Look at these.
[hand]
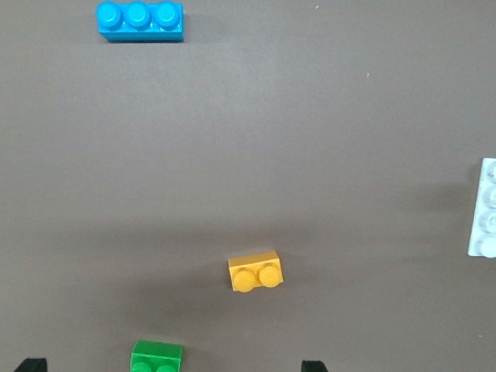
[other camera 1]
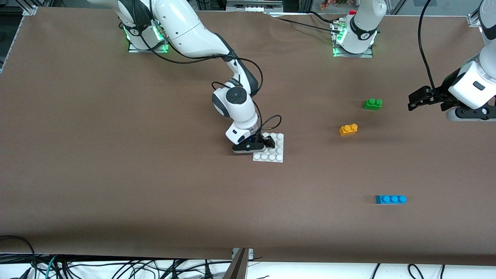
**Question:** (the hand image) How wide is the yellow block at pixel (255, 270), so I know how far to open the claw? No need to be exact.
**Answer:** About 41mm.

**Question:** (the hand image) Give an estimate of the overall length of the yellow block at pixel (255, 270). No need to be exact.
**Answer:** About 60mm.

